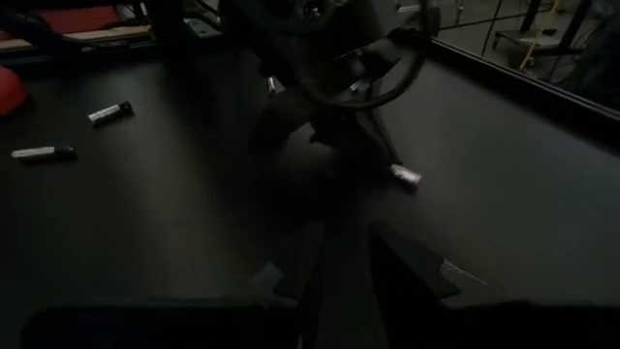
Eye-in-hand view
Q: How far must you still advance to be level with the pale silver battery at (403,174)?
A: 6.5 inches.
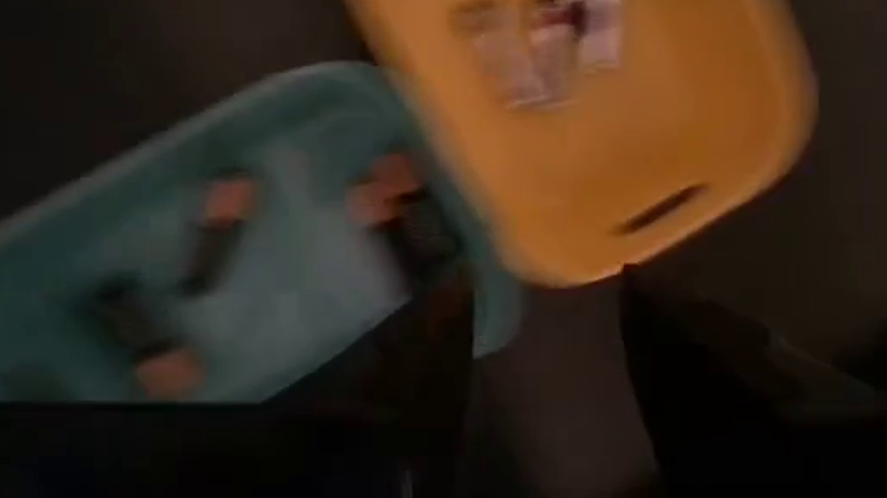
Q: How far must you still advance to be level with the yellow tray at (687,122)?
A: 4.7 inches.
